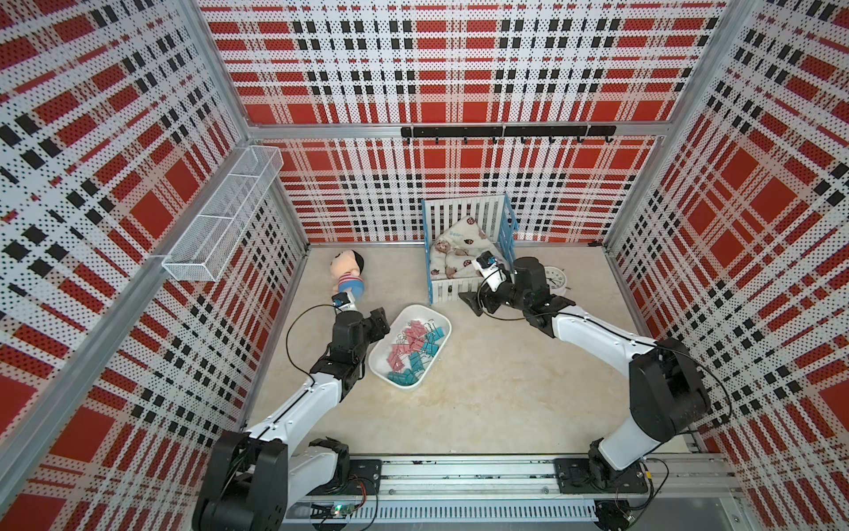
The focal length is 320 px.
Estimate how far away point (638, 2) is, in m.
0.713
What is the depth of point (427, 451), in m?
0.792
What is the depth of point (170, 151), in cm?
67.6
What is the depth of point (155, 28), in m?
0.644
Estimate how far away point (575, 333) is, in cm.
59.1
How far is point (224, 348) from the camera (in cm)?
83.9
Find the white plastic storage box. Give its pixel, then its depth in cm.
(405, 357), 93.5 cm
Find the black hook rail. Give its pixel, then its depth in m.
(578, 132), 0.904 m
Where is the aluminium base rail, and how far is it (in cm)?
(385, 490), 73.4 cm
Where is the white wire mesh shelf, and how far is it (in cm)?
(200, 254), 69.4 cm
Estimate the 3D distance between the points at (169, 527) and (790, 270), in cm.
134.0
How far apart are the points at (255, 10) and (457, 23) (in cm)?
45.2
